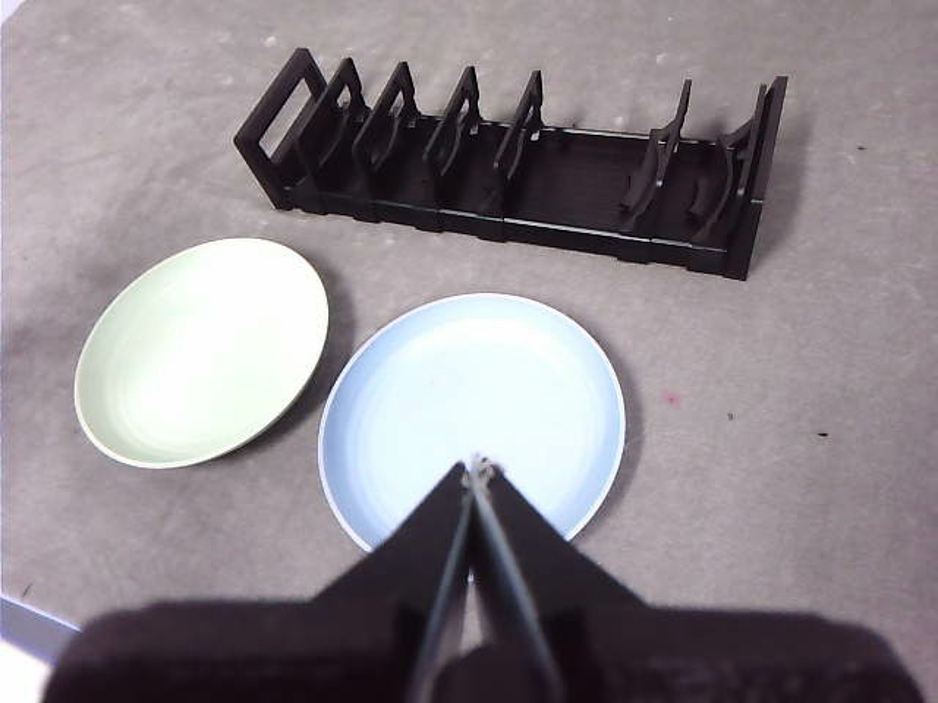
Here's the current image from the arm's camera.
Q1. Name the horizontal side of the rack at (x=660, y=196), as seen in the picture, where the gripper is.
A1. left

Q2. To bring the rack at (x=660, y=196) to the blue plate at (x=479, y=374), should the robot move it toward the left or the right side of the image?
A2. left

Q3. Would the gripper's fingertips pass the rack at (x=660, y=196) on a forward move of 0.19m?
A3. no

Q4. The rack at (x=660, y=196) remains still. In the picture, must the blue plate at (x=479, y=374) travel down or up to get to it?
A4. up

